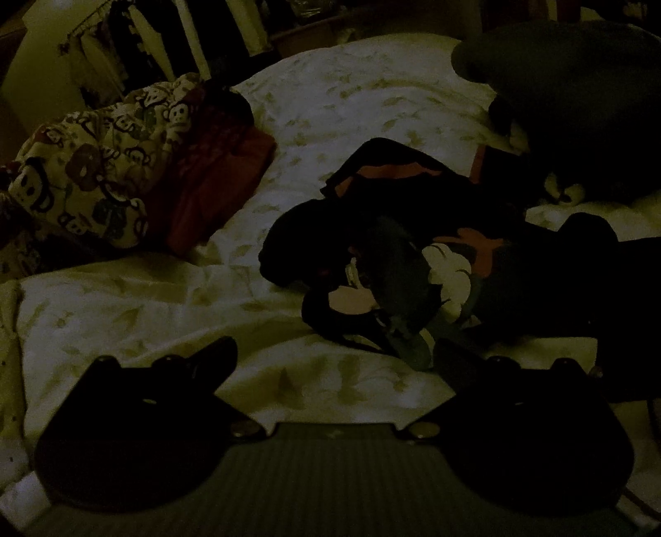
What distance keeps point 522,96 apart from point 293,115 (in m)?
0.54

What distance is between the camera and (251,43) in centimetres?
151.6

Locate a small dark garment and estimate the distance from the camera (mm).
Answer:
[413, 256], 216 mm

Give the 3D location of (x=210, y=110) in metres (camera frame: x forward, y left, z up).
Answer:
(0.486, 0.237, 0.301)

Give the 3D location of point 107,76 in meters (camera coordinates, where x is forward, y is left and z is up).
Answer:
(1.350, 1.590, 1.341)

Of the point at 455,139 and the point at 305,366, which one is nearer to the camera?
the point at 305,366

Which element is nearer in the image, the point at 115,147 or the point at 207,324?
the point at 207,324

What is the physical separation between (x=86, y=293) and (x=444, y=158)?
1.521ft

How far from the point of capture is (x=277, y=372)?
195mm

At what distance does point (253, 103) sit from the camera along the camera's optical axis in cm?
76.8

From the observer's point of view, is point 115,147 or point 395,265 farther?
point 115,147

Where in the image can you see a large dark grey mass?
(578, 103)

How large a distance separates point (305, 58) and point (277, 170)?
0.60m

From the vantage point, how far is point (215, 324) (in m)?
0.25

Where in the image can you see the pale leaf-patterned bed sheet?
(165, 298)

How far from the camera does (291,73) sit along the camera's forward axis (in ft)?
2.59

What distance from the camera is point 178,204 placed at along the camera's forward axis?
0.46 metres

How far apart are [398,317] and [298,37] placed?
194.3cm

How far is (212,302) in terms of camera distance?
1.135ft

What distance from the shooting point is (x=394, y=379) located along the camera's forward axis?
0.645 feet
